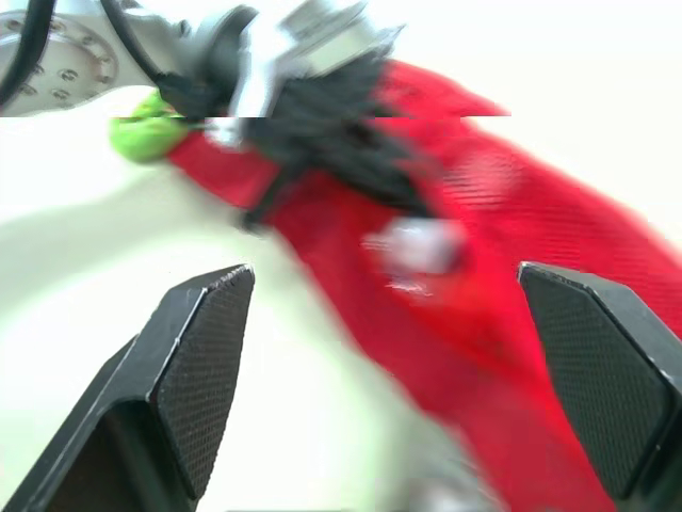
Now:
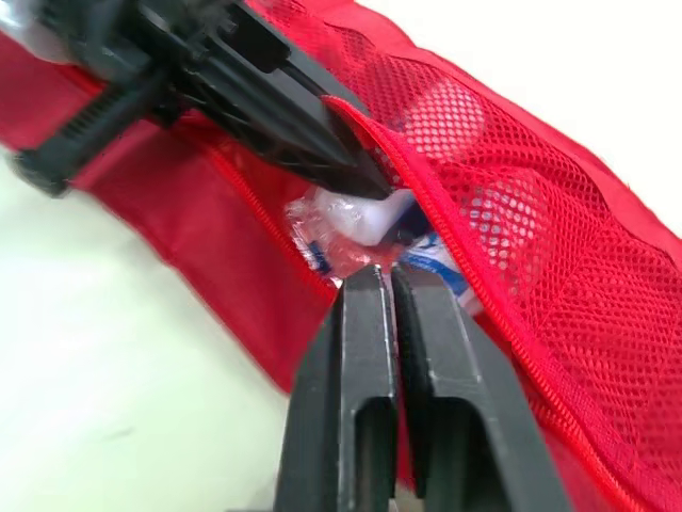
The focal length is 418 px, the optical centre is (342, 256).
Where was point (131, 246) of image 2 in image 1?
[321, 300]
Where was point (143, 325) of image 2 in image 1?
[335, 354]
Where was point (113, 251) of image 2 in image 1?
[310, 304]
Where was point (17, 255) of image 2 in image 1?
[255, 309]
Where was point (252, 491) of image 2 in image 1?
[417, 468]
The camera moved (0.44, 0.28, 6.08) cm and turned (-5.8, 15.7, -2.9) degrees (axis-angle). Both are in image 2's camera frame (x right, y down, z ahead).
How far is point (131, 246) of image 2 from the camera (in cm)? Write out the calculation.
In image 1: (321, 300)
Lens distortion: small
With the camera's turn undone = (321, 300) rotated by (5.8, -15.7, 2.9) degrees = (201, 254)
Disparity in x = 201 − 131 = 70 px
Pixels from centre = 201 − 342 = -141 px
Depth = (focal length × move right − pixels from centre × move ahead) ÷ disparity = (418 × 0.44 − (-141) × 6.08) ÷ 70 = (183.92 − (-857.28)) ÷ 70 = 1041.2 ÷ 70 = 14.9 cm
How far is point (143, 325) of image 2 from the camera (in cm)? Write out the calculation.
In image 1: (335, 354)
Lens distortion: small
With the camera's turn undone = (335, 354) rotated by (5.8, -15.7, 2.9) degrees = (214, 310)
Disparity in x = 214 − 143 = 71 px
Pixels from centre = 214 − 342 = -128 px
Depth = (focal length × move right − pixels from centre × move ahead) ÷ disparity = (418 × 0.44 − (-128) × 6.08) ÷ 71 = (183.92 − (-778.24)) ÷ 71 = 962.16 ÷ 71 = 13.6 cm
